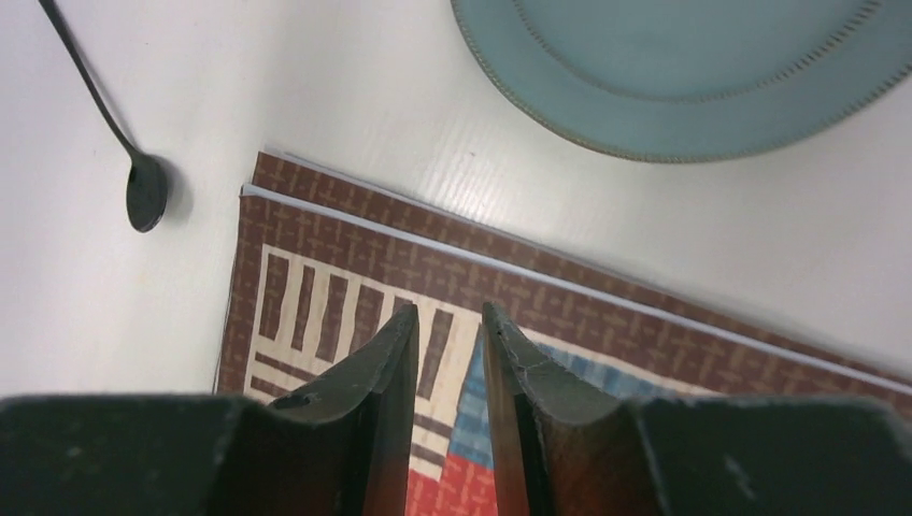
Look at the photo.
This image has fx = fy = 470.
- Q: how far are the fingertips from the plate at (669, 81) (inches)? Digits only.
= 6.0
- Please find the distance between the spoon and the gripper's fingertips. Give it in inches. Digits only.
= 9.8
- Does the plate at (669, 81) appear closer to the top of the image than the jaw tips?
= yes
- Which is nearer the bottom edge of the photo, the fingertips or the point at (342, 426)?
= the point at (342, 426)
